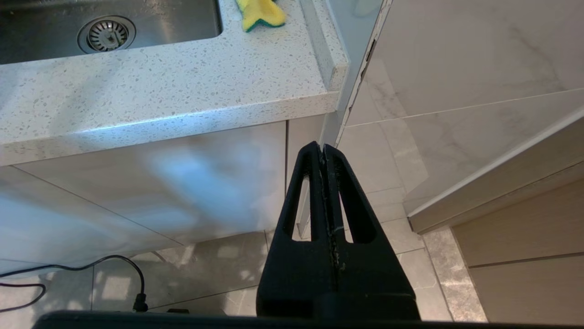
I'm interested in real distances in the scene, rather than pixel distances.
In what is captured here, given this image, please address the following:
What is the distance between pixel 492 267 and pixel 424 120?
1.978 feet

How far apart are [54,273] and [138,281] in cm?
25.1

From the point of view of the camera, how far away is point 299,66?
1.033ft

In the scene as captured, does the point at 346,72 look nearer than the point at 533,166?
Yes

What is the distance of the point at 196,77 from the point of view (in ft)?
0.995

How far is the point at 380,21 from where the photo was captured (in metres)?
0.195

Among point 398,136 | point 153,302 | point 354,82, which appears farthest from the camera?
point 153,302

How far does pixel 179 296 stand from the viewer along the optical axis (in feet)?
2.674

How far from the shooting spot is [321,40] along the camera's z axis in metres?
0.305

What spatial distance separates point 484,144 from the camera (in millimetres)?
457

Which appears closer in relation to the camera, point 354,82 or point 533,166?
point 354,82

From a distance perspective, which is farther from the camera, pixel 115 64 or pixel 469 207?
pixel 469 207

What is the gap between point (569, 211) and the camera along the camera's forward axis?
533 millimetres

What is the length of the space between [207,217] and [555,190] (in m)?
0.696

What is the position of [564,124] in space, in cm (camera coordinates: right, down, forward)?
(38.9, -6.1, 41.8)

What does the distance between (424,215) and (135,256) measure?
0.840 metres

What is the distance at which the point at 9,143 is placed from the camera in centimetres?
26.8

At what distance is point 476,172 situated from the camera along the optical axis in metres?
0.586

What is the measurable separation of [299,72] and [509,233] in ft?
2.158

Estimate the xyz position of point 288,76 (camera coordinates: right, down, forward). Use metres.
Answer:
(-0.006, -0.093, 0.306)

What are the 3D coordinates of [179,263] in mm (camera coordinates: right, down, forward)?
(-336, 284, 857)

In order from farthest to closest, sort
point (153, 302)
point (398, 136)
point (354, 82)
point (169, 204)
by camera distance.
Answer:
1. point (153, 302)
2. point (169, 204)
3. point (398, 136)
4. point (354, 82)

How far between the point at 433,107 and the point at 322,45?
0.144 metres
